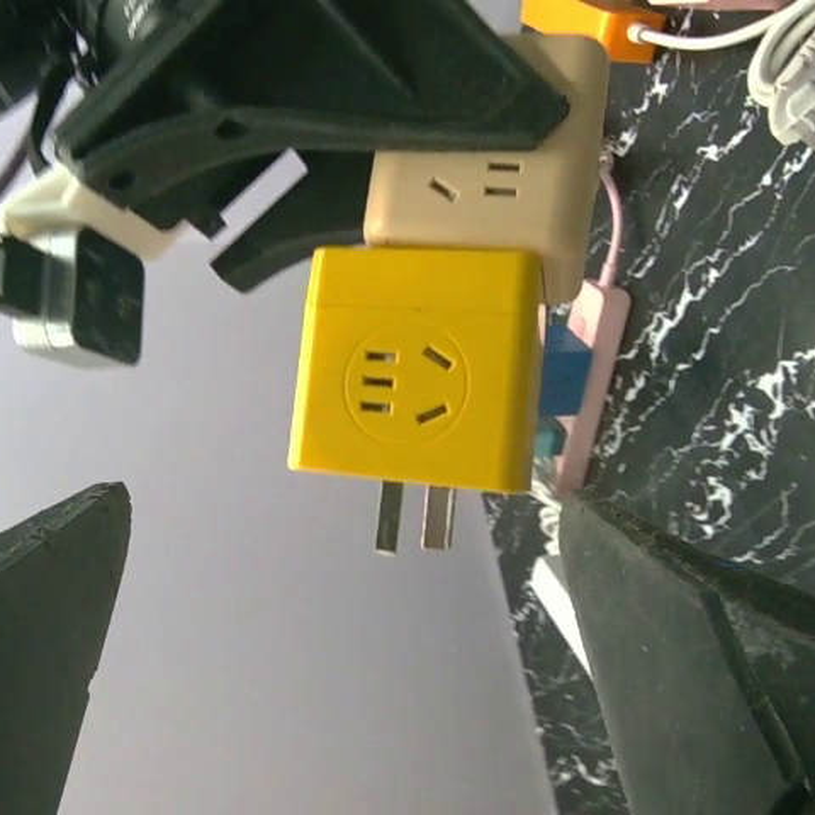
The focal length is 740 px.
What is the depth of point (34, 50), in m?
0.239
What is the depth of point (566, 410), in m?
0.604
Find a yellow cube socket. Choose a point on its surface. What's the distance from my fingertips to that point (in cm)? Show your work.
Where the fingertips would meet: at (341, 501), depth: about 14.9 cm
Yellow cube socket: at (418, 372), depth: about 17.9 cm
Ahead = object depth - fingertip depth = 17.9 - 14.9 = 3.0 cm
Right of the fingertips: about 1.8 cm
Down from the fingertips: about -2.8 cm
Total distance = sqrt(ahead^2 + right^2 + down^2) = sqrt(3.0^2 + 1.8^2 + (-2.8)^2) = 4.5 cm
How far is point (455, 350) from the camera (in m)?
0.177
